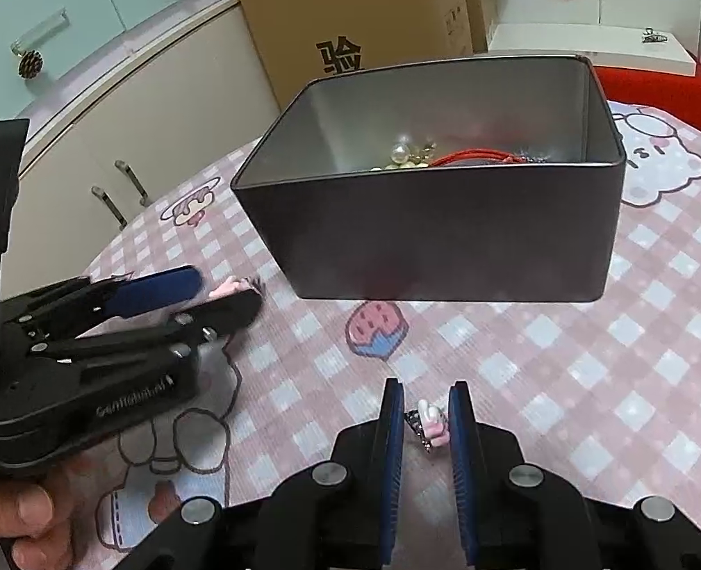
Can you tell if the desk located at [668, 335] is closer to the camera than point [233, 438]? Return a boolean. true
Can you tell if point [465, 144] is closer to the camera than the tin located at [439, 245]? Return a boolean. false
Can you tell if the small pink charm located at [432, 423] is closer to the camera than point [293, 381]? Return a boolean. true
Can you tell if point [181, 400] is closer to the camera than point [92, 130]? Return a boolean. true
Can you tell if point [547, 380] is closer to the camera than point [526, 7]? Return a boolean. true
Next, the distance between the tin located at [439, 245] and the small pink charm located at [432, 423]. 0.064 metres
